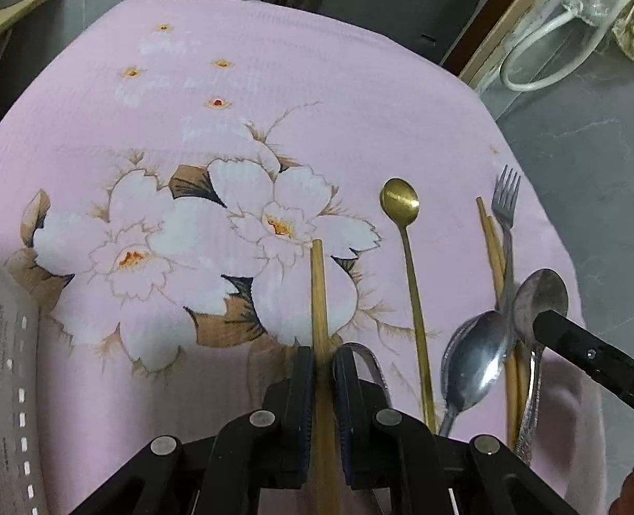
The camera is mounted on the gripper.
The nearer to the camera, of the surface at (177, 57) and the surface at (188, 225), is the surface at (188, 225).
The distance separating the surface at (426, 308) and the surface at (238, 463) is roughly 5 inches.
The surface at (188, 225) lies at a distance from the surface at (246, 337) of about 2 inches.
When the surface at (246, 337) and the surface at (441, 176) are compared by distance to the camera, the closer is the surface at (246, 337).
The distance from the camera to the surface at (238, 463) is 2 inches.
